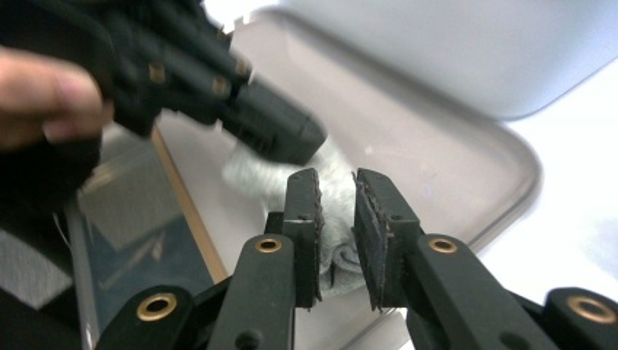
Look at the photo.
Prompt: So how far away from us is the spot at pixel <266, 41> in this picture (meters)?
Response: 0.31

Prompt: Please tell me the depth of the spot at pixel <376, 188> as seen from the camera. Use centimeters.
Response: 8

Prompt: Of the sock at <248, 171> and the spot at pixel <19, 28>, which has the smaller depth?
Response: spot at pixel <19, 28>

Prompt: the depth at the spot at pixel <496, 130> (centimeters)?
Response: 18

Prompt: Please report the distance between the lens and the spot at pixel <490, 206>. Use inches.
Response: 6

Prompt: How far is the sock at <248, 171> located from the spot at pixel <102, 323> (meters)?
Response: 0.11

